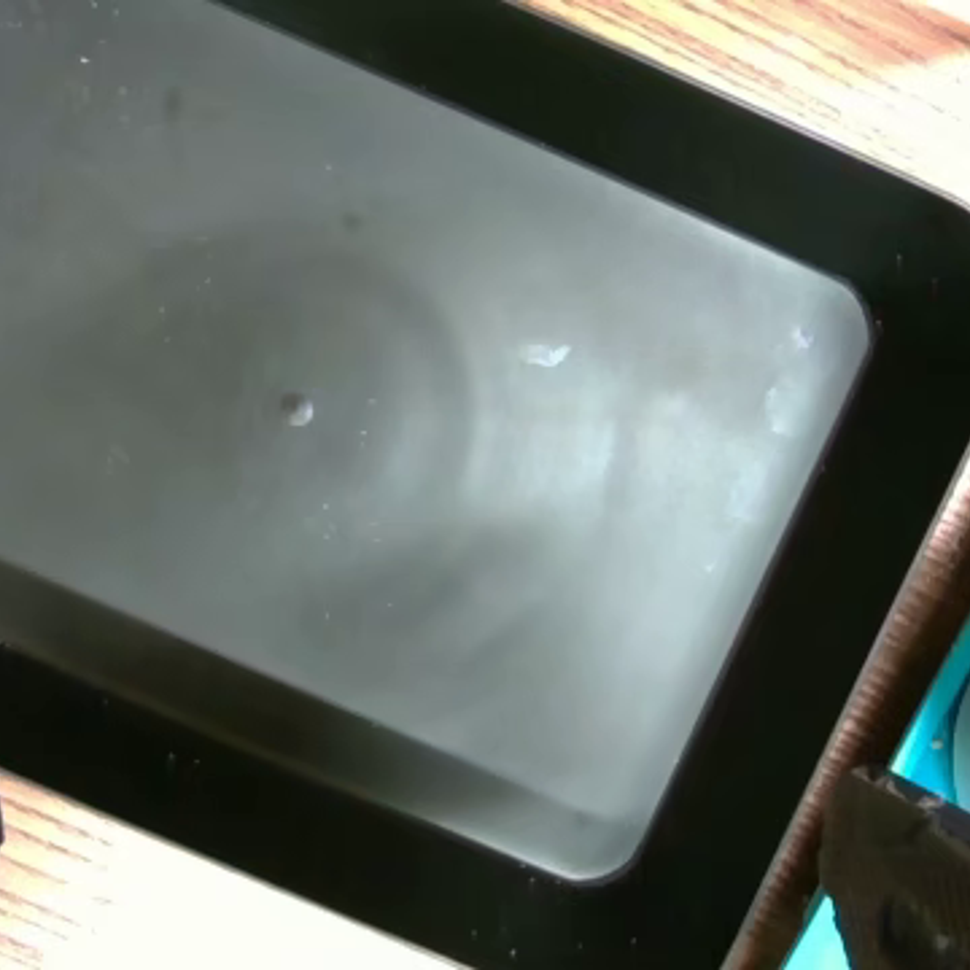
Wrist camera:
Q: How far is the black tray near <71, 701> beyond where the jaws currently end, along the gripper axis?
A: Approximately 0.101 m.
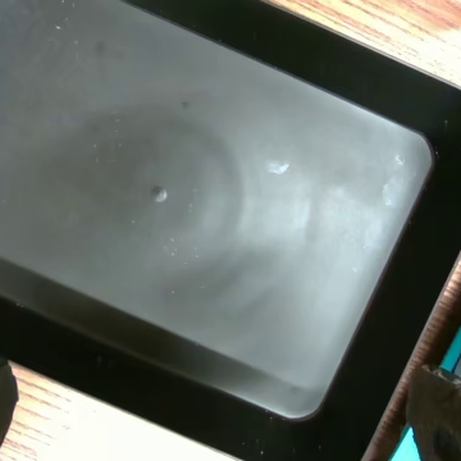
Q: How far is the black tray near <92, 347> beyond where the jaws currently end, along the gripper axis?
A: Approximately 0.101 m.
